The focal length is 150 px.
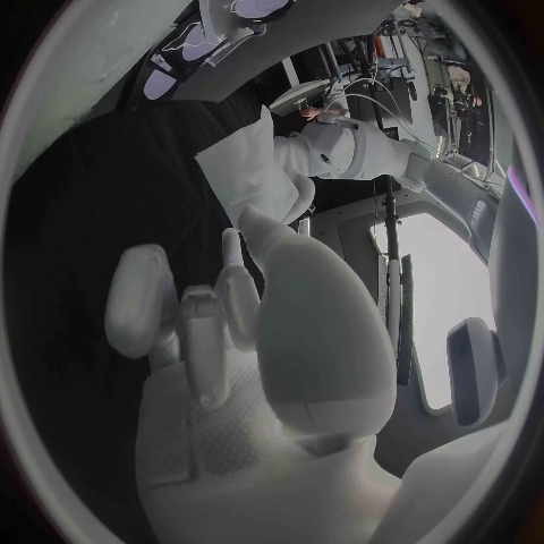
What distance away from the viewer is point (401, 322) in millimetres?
387

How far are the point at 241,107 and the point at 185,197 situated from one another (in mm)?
1405

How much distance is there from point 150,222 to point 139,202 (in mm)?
73

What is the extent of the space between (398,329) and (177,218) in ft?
2.968

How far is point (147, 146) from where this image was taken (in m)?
0.417

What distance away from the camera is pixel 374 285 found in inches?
55.56

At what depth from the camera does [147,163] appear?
426 millimetres

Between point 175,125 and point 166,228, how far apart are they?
17.78 inches

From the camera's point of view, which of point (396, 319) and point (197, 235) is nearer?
point (396, 319)

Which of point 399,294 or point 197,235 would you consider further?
point 197,235

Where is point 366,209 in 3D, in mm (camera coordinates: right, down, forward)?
(1649, -834, 2159)

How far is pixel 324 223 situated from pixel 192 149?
2304 mm

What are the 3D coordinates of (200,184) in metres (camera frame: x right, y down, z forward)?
(-0.356, -0.366, 0.702)

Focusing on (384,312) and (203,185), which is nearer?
(384,312)

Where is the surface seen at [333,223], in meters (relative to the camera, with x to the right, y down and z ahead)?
(1.097, -0.635, 2.360)

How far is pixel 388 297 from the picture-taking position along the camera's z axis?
1.426 feet

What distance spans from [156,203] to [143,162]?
0.482 ft

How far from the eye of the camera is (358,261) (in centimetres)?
168.3

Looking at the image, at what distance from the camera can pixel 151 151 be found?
1.421ft

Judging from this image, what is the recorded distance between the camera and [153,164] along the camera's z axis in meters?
0.450

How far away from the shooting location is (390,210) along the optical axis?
1.560 feet
